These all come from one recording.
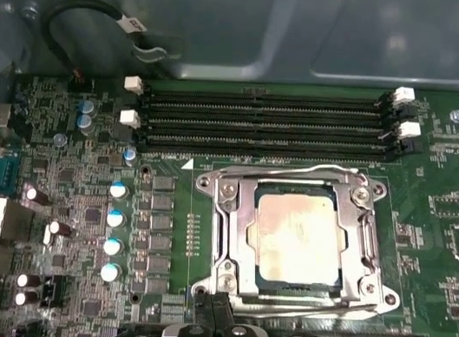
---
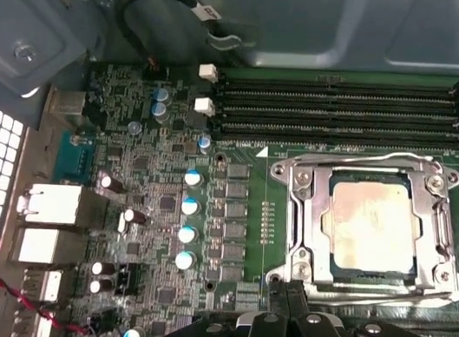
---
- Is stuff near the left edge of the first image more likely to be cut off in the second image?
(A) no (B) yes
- A
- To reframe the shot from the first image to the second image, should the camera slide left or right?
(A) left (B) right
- A
